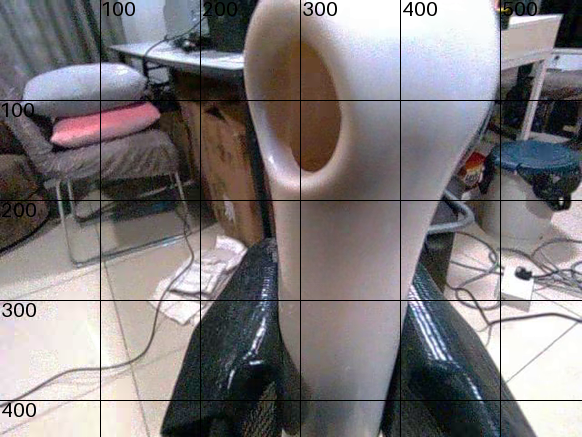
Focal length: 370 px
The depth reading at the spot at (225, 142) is 103.6 cm.
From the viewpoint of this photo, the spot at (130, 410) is 81.9 cm away.
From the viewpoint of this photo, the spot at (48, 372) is 91.0 cm away.
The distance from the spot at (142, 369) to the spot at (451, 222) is 80.3 cm.
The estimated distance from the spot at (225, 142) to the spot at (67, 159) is 52.3 cm.
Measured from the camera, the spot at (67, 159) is 114.7 cm away.
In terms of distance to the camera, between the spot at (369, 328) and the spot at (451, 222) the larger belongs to the spot at (451, 222).
